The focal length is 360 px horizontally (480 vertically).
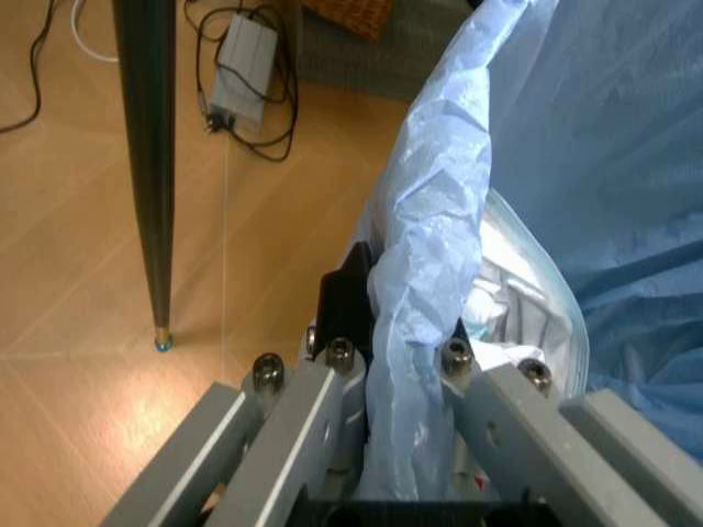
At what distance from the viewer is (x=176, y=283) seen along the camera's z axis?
0.80 metres

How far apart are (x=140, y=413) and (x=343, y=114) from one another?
0.79 m

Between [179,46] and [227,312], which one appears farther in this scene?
[179,46]

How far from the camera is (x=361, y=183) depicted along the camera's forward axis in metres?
1.03

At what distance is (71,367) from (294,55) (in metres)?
0.83

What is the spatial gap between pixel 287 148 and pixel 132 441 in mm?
634

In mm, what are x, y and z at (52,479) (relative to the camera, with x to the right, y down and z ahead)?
(-537, 284, 632)

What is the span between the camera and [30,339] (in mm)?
680

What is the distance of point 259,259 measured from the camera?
0.87 metres

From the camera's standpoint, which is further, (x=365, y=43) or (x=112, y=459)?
(x=365, y=43)

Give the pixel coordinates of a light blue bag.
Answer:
(439, 253)

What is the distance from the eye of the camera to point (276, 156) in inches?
38.12

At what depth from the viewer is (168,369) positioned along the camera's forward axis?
0.74 m

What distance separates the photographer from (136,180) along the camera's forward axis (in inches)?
15.42

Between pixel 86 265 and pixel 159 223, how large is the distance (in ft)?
1.44

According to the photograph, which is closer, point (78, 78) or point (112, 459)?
point (112, 459)

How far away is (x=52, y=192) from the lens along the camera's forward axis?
763 mm

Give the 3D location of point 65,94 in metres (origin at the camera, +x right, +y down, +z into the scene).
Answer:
(-0.678, -0.307, 0.832)
